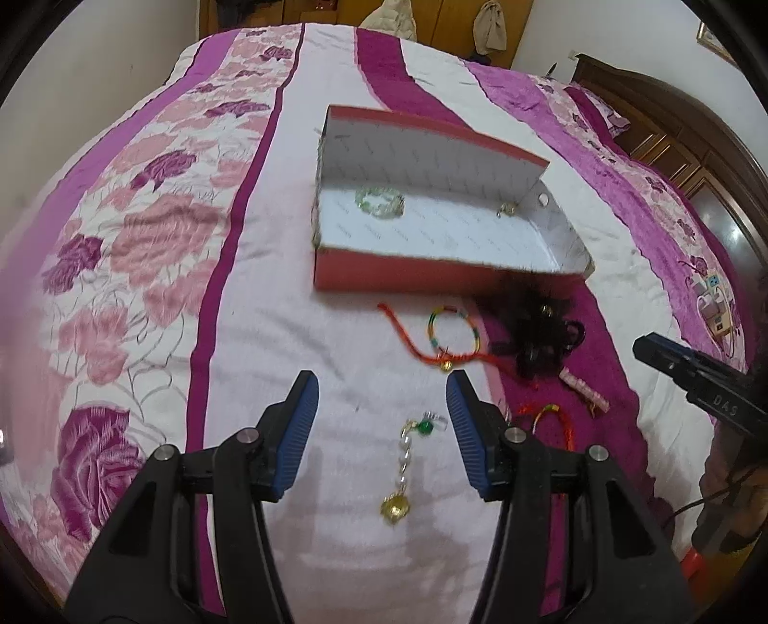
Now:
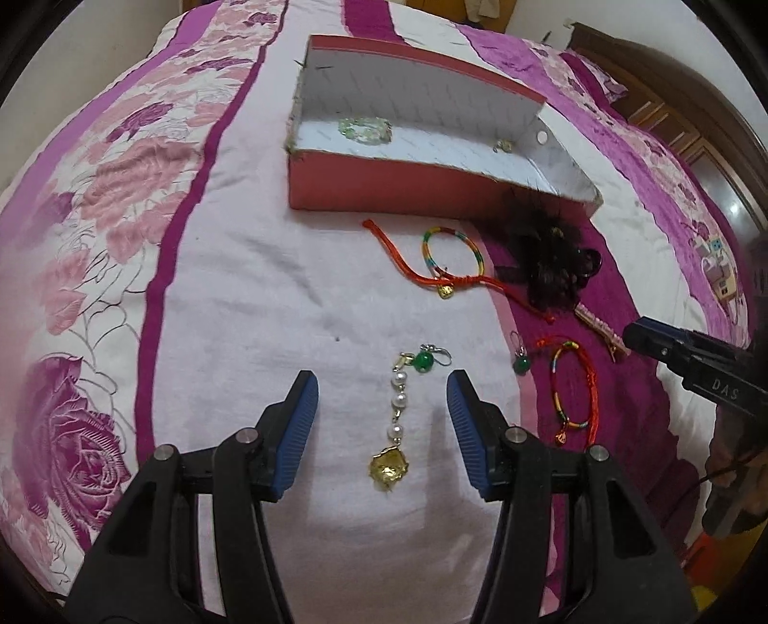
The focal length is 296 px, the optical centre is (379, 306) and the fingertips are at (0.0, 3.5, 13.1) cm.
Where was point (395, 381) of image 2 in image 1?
[402, 443]
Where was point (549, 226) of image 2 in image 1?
[540, 305]
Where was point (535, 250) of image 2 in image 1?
[525, 329]
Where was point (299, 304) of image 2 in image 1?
[325, 378]
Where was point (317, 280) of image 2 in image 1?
[339, 358]
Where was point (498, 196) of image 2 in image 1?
[496, 281]
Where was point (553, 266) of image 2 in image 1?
[540, 342]
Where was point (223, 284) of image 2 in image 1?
[260, 359]
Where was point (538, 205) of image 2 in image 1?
[532, 286]
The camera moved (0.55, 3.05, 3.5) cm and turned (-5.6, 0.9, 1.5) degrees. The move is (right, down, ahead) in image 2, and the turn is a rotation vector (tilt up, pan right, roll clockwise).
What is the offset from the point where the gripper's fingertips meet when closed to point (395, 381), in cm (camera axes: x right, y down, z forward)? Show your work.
In image 1: (402, 443)
Lens distortion: too large to triangulate
Depth ~ 13.9 cm
Right of the camera = (x - centre x) * depth / focal length = (395 - 379) * 13.9 / 296 = 0.8 cm
Down from the camera = (y - centre y) * depth / focal length = (381 - 306) * 13.9 / 296 = 3.5 cm
From the fingertips = (right, down, depth) - fingertips = (0.8, 3.5, 13.9) - (0.0, 3.5, 13.1) = (0.8, 0.0, 0.8) cm
Would closing now pinch that exact spot? maybe
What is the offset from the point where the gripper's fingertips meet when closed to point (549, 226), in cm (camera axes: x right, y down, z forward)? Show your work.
In image 1: (540, 305)
Lens distortion: too large to triangulate
Depth ~ 17.4 cm
Right of the camera ~ 11.7 cm
Down from the camera ~ -5.5 cm
From the fingertips = (right, down, depth) - fingertips = (11.7, -5.5, 17.4) - (0.0, 3.5, 13.1) = (11.7, -9.0, 4.3) cm
Would closing now pinch that exact spot? no
